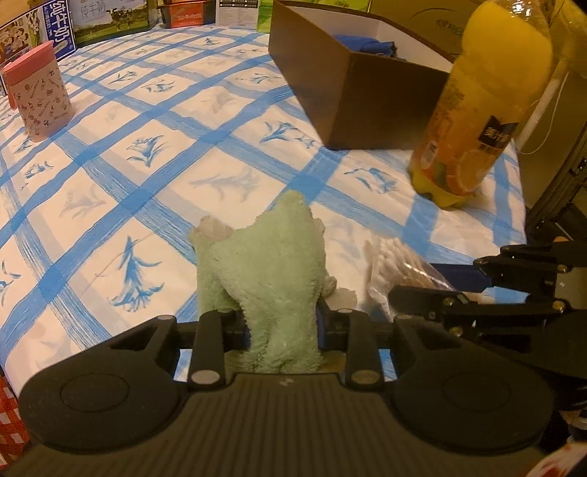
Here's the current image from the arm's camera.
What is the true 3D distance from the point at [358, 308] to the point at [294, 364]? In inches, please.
3.8 inches
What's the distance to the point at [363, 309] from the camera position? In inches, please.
7.5 inches
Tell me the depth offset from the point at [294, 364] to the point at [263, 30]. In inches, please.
17.6 inches
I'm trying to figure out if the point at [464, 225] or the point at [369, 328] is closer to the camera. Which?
the point at [369, 328]
